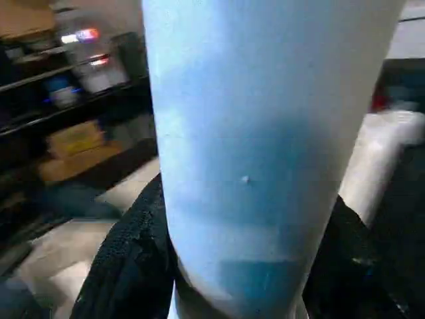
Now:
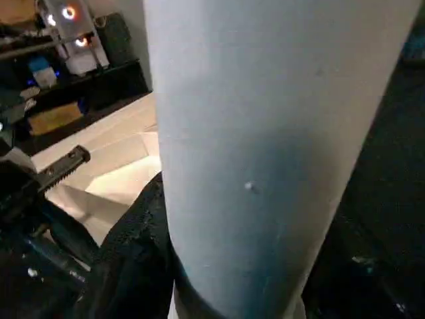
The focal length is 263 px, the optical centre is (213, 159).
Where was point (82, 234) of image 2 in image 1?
out of view
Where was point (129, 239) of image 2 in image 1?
on the gripper
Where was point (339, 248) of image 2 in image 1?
on the gripper
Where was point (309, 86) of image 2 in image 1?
out of view
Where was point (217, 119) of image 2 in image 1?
out of view
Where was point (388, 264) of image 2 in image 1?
on the gripper
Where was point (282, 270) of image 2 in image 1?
on the gripper
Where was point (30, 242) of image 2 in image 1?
out of view
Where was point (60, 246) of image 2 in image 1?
out of view
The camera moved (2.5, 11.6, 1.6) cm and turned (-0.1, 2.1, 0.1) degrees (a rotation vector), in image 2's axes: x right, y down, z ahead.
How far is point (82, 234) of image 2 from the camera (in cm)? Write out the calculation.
Match in image 1: out of view, so can't triangulate
Estimated depth ≈ 19.3 cm
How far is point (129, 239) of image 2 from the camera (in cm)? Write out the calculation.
Match in image 1: it moves with the camera, so can't triangulate
Estimated depth ≈ 6.4 cm
